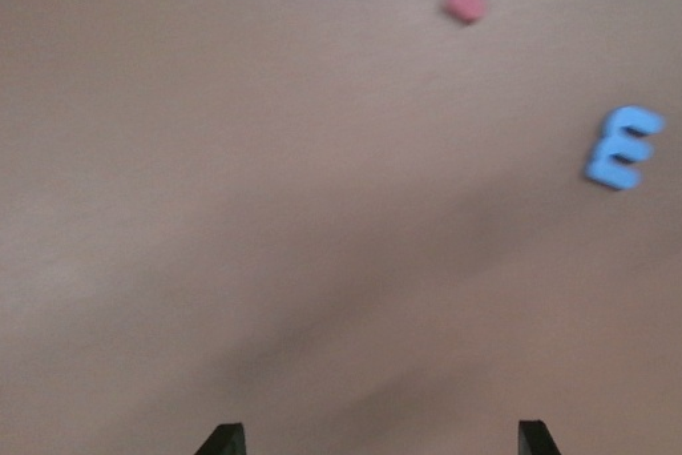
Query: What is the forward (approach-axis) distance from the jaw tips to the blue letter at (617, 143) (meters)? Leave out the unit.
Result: 0.094
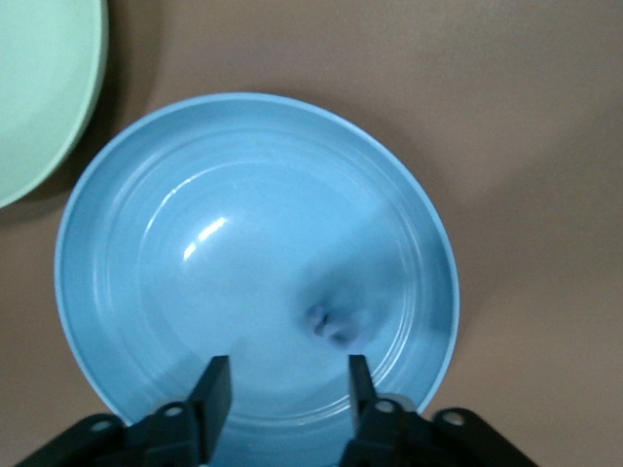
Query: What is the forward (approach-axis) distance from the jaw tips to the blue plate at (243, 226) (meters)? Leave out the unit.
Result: 0.036
